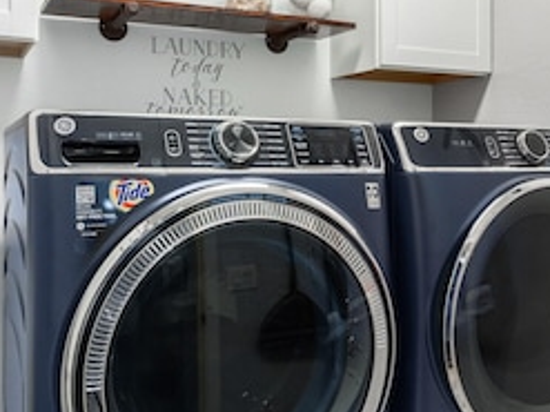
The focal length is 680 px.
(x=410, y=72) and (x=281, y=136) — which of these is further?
(x=410, y=72)

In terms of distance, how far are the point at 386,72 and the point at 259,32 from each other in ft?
1.37

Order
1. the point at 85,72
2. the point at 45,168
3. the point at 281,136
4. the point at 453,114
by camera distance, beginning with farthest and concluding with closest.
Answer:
the point at 453,114
the point at 85,72
the point at 281,136
the point at 45,168

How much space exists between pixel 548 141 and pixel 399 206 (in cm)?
47

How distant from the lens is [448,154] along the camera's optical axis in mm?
1450

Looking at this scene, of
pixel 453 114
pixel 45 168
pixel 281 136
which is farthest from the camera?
pixel 453 114

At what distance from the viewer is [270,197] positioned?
1.23 m

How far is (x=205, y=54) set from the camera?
2020mm

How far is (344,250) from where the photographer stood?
1.31 meters

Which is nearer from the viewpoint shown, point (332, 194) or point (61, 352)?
point (61, 352)

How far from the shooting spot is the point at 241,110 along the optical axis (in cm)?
207

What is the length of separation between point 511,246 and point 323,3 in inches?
36.3

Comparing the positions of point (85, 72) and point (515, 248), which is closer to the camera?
point (515, 248)

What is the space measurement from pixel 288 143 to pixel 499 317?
1.95 ft

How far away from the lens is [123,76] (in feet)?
6.30

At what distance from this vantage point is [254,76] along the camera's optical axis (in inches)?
82.3

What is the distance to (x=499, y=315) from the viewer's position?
146cm

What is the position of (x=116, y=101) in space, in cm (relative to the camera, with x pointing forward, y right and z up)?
(192, -45, 30)

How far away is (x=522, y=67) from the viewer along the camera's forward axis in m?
2.02

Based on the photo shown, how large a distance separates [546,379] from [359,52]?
3.43 ft

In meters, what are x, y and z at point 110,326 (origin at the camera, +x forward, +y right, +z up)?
(1.13, -0.26, -0.19)

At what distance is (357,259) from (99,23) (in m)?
1.04

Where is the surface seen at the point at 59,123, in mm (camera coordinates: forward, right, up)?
(1141, -360, 142)
